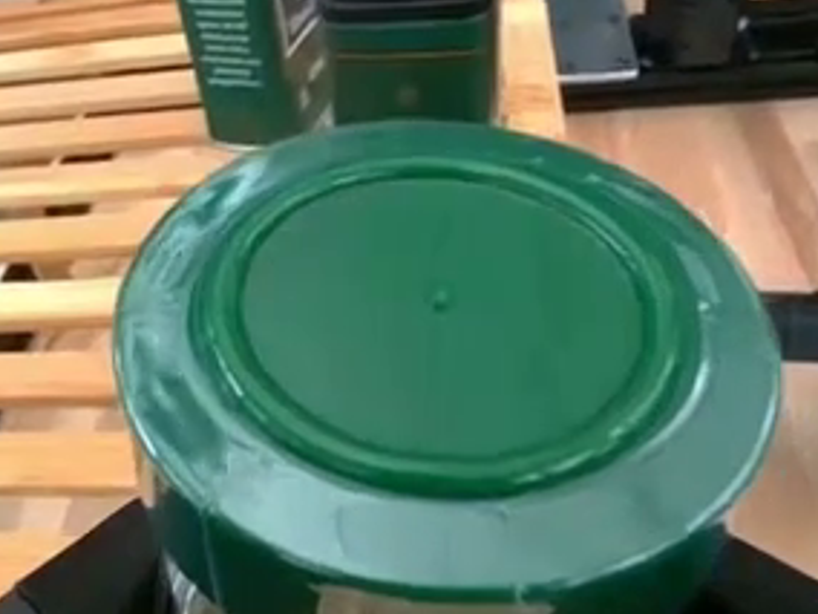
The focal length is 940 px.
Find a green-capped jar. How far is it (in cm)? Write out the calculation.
Position in the image: (450, 350)
Edge pixels: (133, 264), (721, 535)
Span in pixels = √((721 - 133)² + (535 - 264)²) = 647 px
Actual span ≈ 4.5 cm
Depth = focal length × actual span / span in pixels = 940 × 4.5 / 647 = 6.5 cm
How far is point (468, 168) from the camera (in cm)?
7.5
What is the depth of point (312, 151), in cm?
7.8
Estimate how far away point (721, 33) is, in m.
0.517
